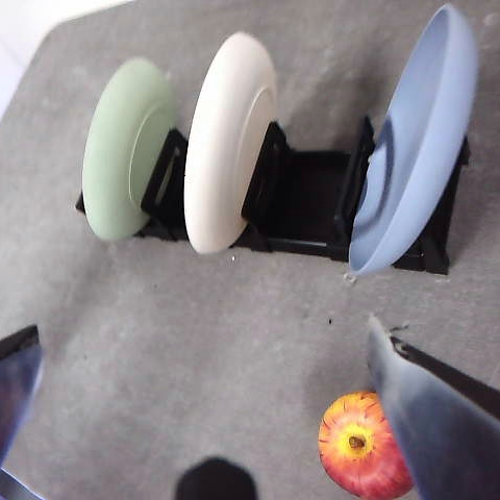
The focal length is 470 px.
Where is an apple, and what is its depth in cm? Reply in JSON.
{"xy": [359, 453], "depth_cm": 31.8}
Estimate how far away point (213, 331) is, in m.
0.487
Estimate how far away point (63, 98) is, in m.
0.859
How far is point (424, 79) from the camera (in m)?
0.365
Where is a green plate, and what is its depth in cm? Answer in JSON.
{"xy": [134, 114], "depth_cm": 44.8}
